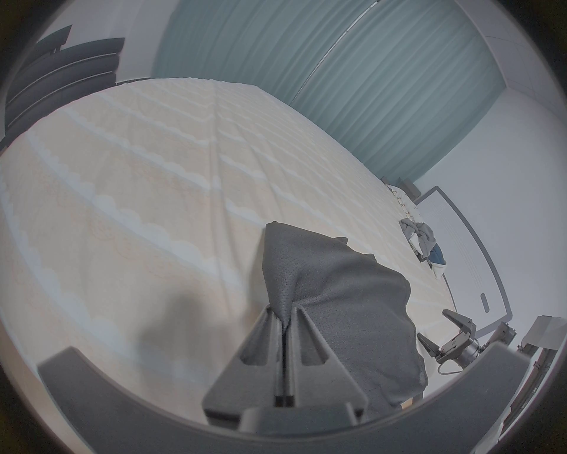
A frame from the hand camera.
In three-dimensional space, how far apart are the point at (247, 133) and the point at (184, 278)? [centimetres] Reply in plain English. It's about 29.5 centimetres.
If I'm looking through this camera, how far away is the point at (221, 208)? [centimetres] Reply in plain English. The point at (221, 208) sits about 14.5 centimetres away.
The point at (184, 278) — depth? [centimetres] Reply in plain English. It's about 9.2 centimetres away.
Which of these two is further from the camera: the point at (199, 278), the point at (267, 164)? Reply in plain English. Farther: the point at (267, 164)
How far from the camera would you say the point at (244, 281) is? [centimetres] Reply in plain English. It's about 11.5 centimetres away.
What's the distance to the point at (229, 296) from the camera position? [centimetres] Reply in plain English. The point at (229, 296) sits about 10.2 centimetres away.
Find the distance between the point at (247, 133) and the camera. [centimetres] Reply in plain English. I'd estimate 27.9 centimetres.
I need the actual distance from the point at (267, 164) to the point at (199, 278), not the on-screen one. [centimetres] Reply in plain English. I'd say 20.7 centimetres.
